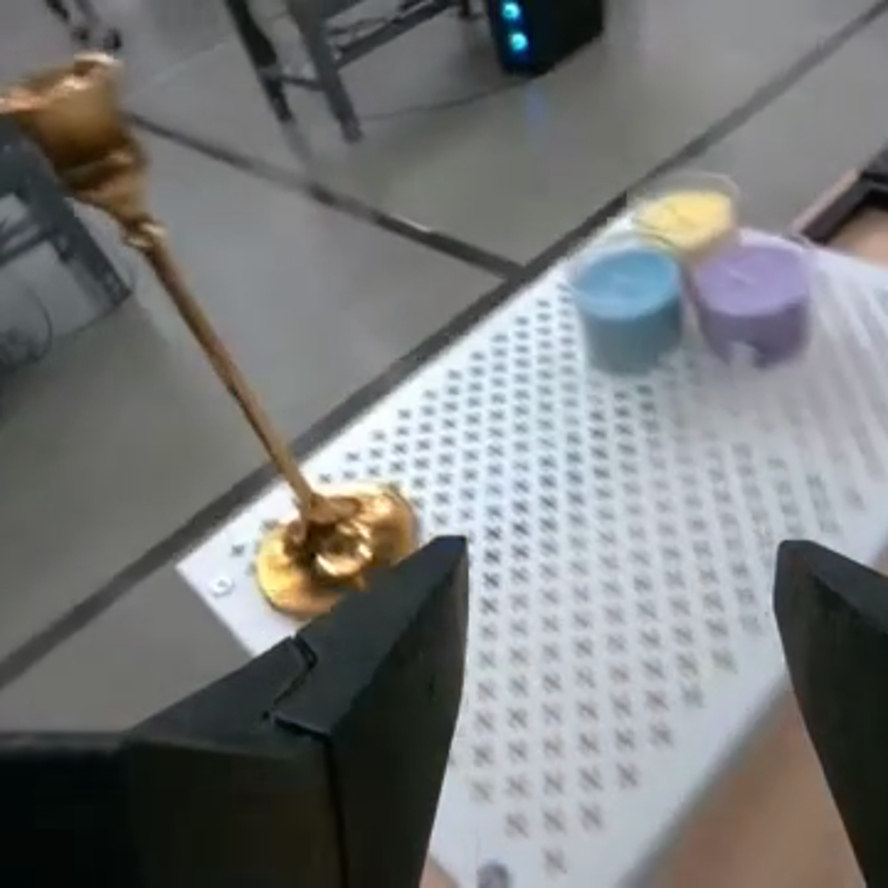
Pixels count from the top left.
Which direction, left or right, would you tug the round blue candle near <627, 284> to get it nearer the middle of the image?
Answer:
left
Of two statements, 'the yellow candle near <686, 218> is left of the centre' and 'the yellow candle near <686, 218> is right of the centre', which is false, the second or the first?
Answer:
the first
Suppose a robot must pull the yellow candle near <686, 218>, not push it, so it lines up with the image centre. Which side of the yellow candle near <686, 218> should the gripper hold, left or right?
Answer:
left
